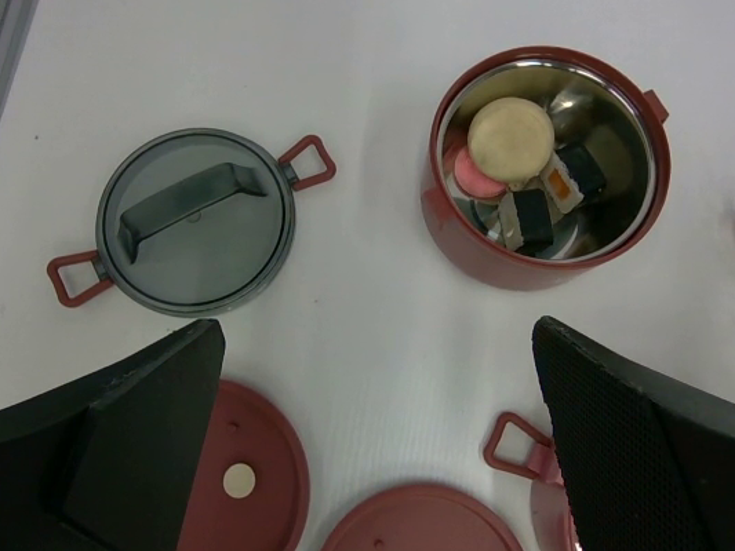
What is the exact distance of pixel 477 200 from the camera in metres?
0.403

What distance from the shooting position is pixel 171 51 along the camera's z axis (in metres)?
0.437

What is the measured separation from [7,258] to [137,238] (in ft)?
0.393

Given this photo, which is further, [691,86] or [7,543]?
[691,86]

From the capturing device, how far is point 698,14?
450mm

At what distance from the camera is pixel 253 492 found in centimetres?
35.5

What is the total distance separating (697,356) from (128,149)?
0.453 meters

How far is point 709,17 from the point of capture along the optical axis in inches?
17.70

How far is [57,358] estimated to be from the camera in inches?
14.97

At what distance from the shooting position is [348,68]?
17.11 inches

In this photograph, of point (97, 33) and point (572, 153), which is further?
point (97, 33)

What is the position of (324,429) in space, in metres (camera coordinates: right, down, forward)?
(-0.029, 0.105, 0.372)

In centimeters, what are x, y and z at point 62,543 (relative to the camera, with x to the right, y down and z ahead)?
(-4.4, 3.9, 7.8)

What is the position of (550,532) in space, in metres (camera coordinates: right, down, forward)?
(0.116, 0.162, 0.341)

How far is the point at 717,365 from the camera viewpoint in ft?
1.258

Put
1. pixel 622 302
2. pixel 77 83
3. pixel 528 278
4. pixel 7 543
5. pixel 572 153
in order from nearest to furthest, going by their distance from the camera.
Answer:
1. pixel 7 543
2. pixel 528 278
3. pixel 572 153
4. pixel 622 302
5. pixel 77 83

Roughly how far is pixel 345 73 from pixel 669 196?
0.273 metres

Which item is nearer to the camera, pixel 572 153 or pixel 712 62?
pixel 572 153

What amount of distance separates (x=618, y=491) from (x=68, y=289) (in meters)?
0.393

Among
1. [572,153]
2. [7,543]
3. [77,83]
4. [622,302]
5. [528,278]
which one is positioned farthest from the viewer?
[77,83]

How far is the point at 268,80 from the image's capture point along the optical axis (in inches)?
16.98

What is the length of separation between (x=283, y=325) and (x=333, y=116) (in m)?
0.170

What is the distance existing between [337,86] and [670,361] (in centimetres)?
32.7
